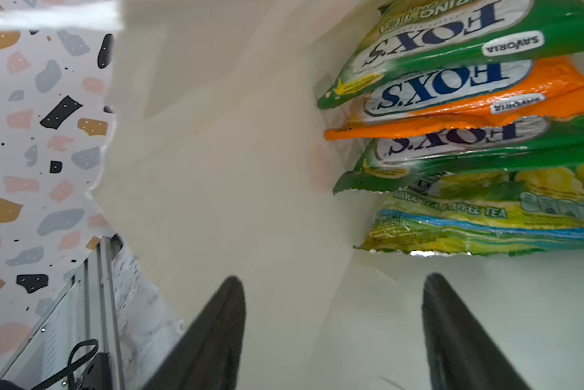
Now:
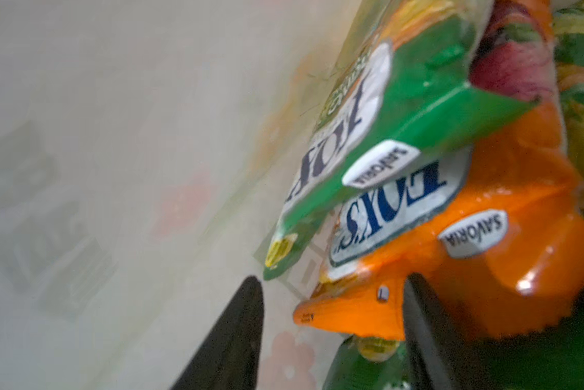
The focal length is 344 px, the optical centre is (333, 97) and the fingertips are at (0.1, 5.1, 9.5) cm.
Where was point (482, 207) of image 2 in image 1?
[538, 90]
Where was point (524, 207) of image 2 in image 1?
[566, 92]
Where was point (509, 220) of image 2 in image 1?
[547, 100]
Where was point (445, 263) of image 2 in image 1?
[486, 118]
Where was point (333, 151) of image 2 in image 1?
[455, 33]
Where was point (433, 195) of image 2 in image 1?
[496, 82]
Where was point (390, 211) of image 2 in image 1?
[448, 89]
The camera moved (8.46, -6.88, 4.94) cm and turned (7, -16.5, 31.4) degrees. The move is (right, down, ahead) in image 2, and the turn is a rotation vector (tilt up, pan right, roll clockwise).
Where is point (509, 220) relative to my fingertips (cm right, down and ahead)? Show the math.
Same point in image 1: (547, 100)
Lens distortion: small
With the camera's turn undone = (547, 100) rotated by (-7, 16.5, -31.4) degrees = (681, -25)
Shift in y = -25 - 220 = -245 px
Pixels from centre = -25 - 97 = -122 px
Depth = (focal length * move down - pixels from centre * move ahead) / shift = (344 * (-6.88) - (-122) * 4.94) / (-245) = (-2366.72 - (-602.68)) / (-245) = -1764.04 / (-245) = 7.2 cm
Right of the camera ≈ 3.7 cm
Down from the camera ≈ 2.4 cm
From the fingertips = (right, down, depth) - fingertips = (3.7, 2.4, 7.2) - (0.1, 5.1, 9.5) = (3.6, -2.7, -2.3) cm
Would the fingertips close on that exact spot? no
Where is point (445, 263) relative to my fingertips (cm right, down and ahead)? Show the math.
Same point in image 1: (486, 118)
Lens distortion: small
With the camera's turn undone = (486, 118) rotated by (-7, 16.5, -31.4) degrees = (619, 37)
Shift in y = 37 - 263 = -226 px
Pixels from centre = 37 - 97 = -60 px
Depth = (focal length * move down - pixels from centre * move ahead) / shift = (344 * (-6.88) - (-60) * 4.94) / (-226) = (-2366.72 - (-296.4)) / (-226) = -2070.32 / (-226) = 9.2 cm
Right of the camera ≈ 3.0 cm
Down from the camera ≈ 4.1 cm
From the fingertips = (right, down, depth) - fingertips = (3.0, 4.1, 9.2) - (0.1, 5.1, 9.5) = (2.9, -1.0, -0.3) cm
Would the fingertips close on that exact spot? maybe
